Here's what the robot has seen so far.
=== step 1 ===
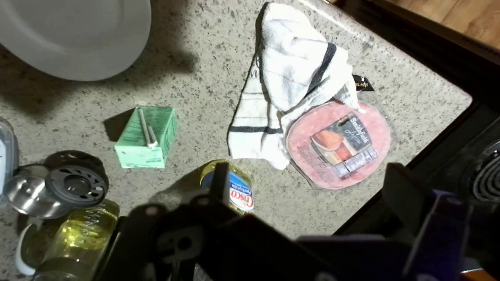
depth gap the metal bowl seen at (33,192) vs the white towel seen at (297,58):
0.12 metres
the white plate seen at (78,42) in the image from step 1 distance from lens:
0.41 metres
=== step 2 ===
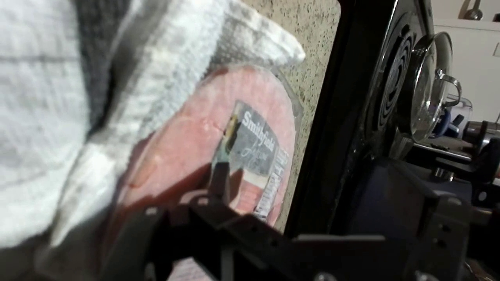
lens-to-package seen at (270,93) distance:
0.20 metres
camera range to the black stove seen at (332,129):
0.35 metres
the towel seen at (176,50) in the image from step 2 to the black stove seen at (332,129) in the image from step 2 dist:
0.29 metres
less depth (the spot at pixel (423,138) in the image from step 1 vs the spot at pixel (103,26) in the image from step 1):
the spot at pixel (103,26) in the image from step 1
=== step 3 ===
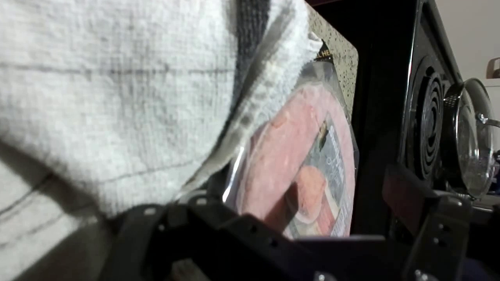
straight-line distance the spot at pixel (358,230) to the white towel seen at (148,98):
0.28 metres
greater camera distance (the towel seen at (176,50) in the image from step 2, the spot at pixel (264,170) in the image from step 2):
the spot at pixel (264,170) in the image from step 2
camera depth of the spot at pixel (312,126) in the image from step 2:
0.36 metres
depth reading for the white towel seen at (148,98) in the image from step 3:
0.10 metres
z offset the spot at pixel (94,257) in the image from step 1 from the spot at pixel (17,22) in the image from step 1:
0.13 metres
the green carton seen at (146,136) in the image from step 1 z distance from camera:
0.41 metres
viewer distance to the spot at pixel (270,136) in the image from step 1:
0.51 metres
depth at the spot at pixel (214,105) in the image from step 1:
0.49 metres
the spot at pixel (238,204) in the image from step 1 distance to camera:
0.48 metres
